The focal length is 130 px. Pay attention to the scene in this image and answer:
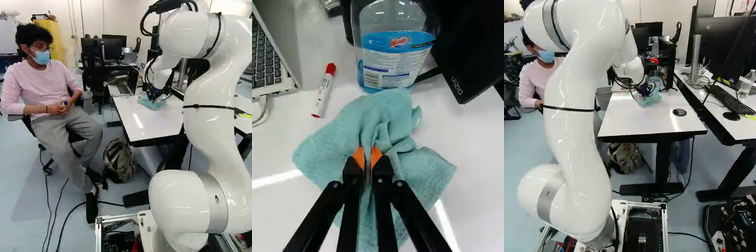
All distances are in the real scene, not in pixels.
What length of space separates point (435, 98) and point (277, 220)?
1.117 ft

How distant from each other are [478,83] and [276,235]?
1.150 feet

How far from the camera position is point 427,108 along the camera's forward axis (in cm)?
25.4

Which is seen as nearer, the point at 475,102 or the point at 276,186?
the point at 276,186

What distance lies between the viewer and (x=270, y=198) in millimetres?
173

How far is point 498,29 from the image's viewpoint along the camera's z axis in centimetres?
14.0

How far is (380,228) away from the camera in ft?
0.28

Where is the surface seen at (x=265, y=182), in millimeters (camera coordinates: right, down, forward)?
(-178, 89, 179)

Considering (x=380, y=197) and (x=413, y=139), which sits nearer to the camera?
(x=380, y=197)

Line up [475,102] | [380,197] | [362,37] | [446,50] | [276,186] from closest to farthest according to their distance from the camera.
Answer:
1. [380,197]
2. [362,37]
3. [276,186]
4. [446,50]
5. [475,102]

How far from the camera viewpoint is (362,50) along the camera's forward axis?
16.9 cm

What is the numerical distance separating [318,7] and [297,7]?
0.196 ft

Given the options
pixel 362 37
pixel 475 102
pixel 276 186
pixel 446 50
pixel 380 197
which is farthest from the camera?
pixel 475 102

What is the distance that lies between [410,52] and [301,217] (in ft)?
0.92

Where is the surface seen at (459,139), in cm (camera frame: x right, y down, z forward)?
(14.7, 2.5, 23.8)

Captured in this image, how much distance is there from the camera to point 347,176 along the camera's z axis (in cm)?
11.9

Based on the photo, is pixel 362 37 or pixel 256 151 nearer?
pixel 362 37

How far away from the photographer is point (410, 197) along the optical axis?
4.31 inches

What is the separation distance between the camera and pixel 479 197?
0.675ft

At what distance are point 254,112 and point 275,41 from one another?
5.66 inches

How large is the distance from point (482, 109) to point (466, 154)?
10.4 centimetres

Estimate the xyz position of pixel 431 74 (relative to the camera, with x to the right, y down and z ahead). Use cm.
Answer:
(10.3, -9.8, 25.3)

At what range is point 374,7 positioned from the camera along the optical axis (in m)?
0.13
